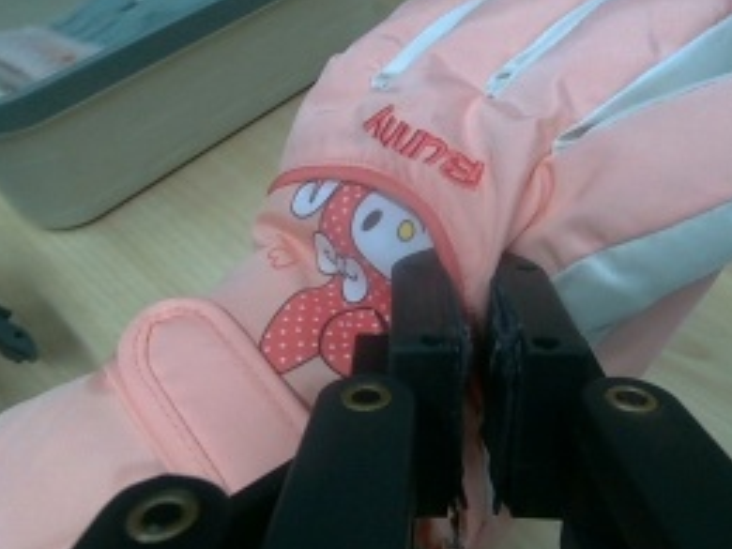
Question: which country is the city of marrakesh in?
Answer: morocco

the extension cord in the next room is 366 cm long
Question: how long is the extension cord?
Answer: 366 cm

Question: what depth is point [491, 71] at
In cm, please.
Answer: 14.4cm

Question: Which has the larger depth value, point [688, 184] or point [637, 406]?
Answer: Point [688, 184]

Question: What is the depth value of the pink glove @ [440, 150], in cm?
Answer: 12.4cm

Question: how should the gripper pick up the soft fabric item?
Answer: pinch a fold of the fabric gently

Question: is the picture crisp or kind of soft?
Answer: kind of soft and low-res

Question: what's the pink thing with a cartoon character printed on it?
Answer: a glove

